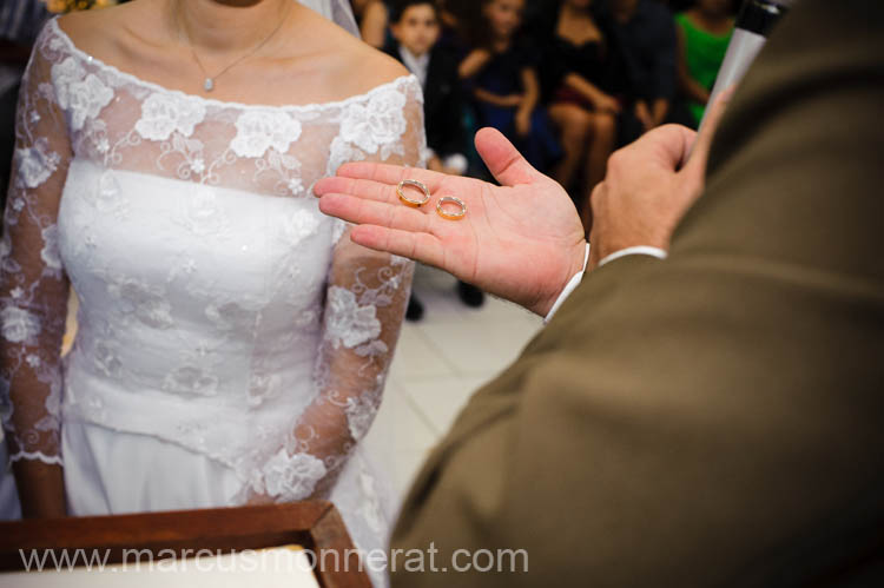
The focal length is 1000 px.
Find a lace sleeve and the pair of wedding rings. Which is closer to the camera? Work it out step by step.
Lace sleeve: at (351, 334), depth ≈ 91.1 cm
Pair of wedding rings: at (427, 198), depth ≈ 72.8 cm
Compare the depths: 72.8 < 91.1
Closer: pair of wedding rings
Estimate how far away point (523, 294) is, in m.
0.700
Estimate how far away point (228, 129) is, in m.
0.888
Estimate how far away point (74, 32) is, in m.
0.924
